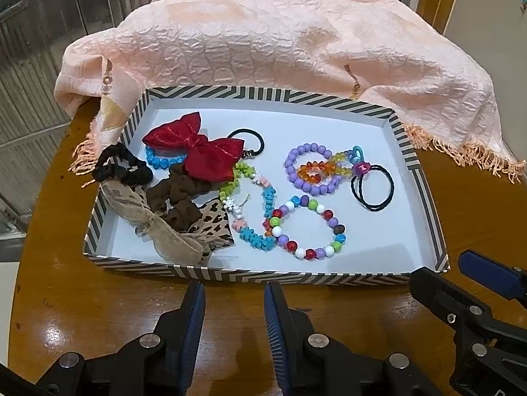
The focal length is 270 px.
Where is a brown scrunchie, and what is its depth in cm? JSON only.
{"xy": [178, 188], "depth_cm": 24.1}
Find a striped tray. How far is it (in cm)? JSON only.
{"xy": [392, 241], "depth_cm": 24.3}
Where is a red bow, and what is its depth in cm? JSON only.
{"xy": [209, 160], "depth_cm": 25.1}
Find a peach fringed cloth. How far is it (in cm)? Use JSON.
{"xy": [278, 23], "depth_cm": 27.9}
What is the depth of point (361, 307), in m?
0.21
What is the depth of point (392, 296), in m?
0.22
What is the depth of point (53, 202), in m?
0.27
